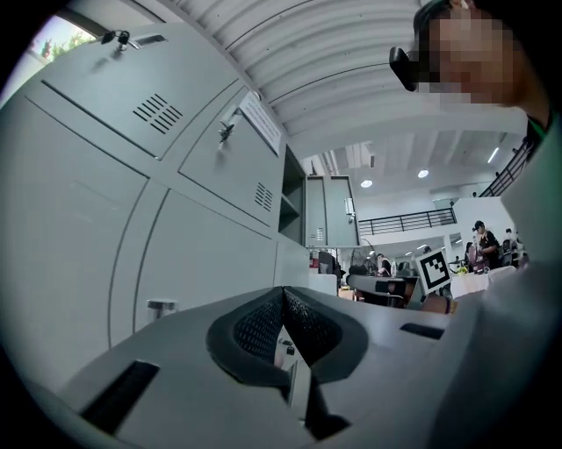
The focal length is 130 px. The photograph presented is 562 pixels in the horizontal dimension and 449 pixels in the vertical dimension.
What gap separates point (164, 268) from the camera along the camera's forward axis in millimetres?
135

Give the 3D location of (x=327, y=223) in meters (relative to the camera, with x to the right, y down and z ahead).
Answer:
(0.225, -0.001, 0.618)

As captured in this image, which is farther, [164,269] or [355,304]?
[164,269]

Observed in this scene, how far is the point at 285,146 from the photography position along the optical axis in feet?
1.755

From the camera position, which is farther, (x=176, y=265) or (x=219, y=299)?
(x=219, y=299)

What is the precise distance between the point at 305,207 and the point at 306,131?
4.312 ft

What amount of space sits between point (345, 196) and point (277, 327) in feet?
2.313

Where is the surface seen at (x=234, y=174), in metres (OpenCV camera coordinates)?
(-0.098, -0.107, 0.268)

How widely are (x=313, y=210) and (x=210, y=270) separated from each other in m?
0.563

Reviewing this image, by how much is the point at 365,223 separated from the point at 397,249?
190.8 cm

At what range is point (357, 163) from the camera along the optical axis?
443.0 cm

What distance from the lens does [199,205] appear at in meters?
0.194

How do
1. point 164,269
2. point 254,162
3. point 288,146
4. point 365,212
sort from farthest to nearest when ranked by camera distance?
point 365,212, point 288,146, point 254,162, point 164,269

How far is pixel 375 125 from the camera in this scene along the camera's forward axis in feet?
3.329

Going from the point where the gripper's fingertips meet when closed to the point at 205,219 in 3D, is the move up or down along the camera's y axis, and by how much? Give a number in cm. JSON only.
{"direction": "up", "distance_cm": 5.9}

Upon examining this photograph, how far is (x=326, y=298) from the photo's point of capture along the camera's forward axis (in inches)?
3.31

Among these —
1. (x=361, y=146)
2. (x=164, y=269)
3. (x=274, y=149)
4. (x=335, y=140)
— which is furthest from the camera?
(x=361, y=146)

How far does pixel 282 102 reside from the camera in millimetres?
1154

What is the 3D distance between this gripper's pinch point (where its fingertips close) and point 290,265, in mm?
335

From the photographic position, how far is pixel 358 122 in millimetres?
1079

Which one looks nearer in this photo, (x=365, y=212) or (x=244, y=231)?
(x=244, y=231)

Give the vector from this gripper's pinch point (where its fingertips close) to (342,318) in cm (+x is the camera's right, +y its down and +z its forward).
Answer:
(2.6, -0.1, -5.1)

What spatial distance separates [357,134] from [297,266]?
5.001 feet

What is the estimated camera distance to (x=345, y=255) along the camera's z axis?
17.773 ft

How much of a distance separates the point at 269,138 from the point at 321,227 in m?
0.447

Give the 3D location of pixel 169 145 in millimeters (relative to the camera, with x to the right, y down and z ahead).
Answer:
(-168, -119, 149)

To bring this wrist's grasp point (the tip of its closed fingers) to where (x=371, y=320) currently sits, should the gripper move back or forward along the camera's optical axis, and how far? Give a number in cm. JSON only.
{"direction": "back", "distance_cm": 5.7}
